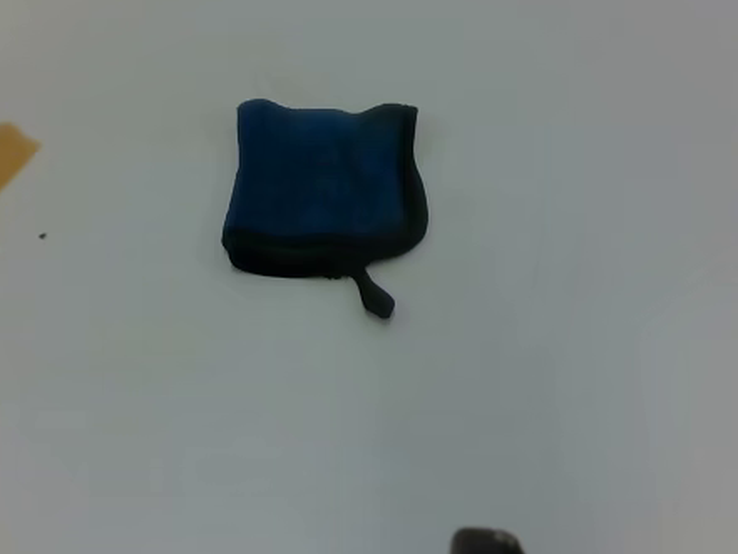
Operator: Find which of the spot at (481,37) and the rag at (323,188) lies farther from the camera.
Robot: The spot at (481,37), by depth.
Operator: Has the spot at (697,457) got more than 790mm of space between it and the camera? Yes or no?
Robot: no
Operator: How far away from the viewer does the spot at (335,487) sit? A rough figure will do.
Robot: Around 50cm.
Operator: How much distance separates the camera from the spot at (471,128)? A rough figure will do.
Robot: Roughly 64cm from the viewpoint.
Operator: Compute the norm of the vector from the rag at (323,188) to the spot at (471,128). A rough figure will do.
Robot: About 11cm apart.
